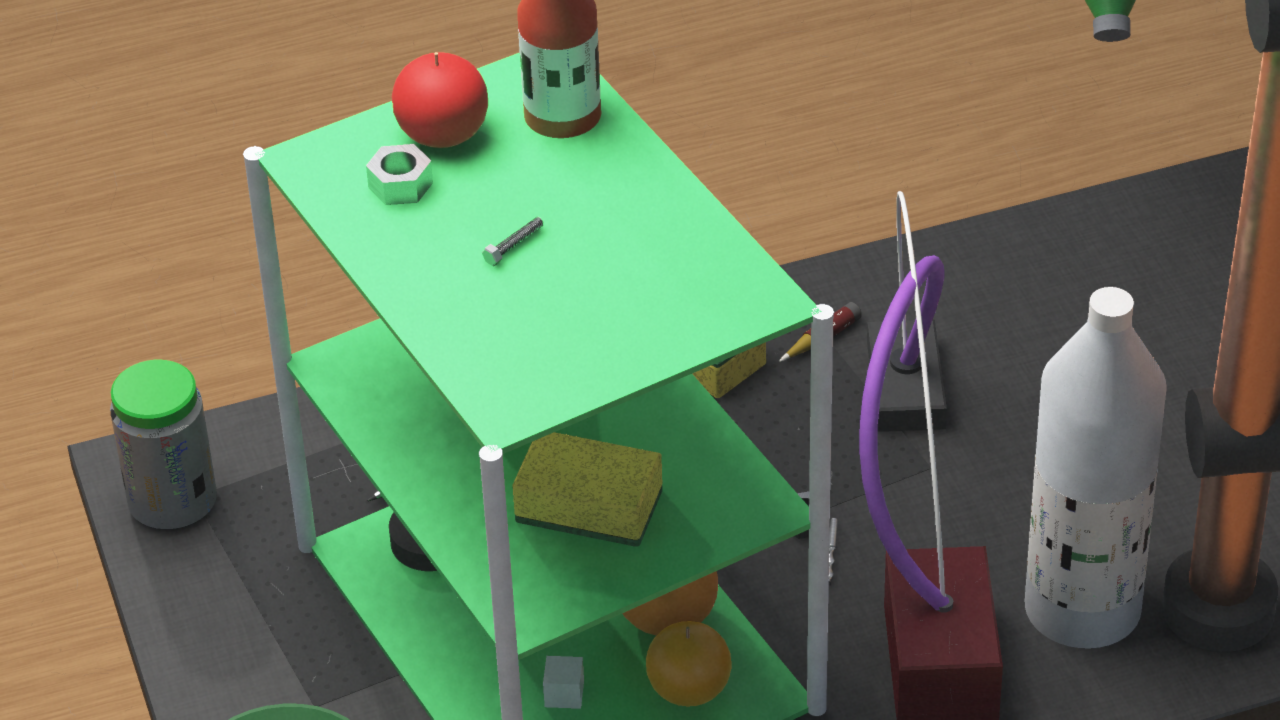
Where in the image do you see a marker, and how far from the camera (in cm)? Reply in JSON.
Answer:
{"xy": [840, 324], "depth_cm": 276.2}

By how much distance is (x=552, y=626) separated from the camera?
2275 mm

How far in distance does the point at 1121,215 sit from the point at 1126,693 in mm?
537

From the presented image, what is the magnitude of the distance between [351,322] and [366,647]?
1416 mm

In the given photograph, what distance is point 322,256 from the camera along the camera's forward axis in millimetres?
4006

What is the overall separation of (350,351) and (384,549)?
0.197 metres

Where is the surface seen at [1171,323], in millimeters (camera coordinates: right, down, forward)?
(437, -30, 2771)

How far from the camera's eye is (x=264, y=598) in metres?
2.574

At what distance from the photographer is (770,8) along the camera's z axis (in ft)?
14.212

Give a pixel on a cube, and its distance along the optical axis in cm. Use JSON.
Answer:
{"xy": [563, 682], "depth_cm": 246.2}

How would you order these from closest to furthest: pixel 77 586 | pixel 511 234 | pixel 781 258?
pixel 511 234 < pixel 77 586 < pixel 781 258

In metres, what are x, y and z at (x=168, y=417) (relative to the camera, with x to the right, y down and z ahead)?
(-0.356, 0.043, 2.547)

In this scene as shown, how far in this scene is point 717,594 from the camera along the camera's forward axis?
255.7 centimetres

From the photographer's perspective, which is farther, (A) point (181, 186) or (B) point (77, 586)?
(A) point (181, 186)

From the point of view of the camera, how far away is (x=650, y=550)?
2.324 m

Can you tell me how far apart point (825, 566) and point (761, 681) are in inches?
6.38

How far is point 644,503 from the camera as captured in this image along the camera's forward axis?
231.5cm

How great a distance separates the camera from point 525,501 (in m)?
2.327

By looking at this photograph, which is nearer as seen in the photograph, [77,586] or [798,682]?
[798,682]
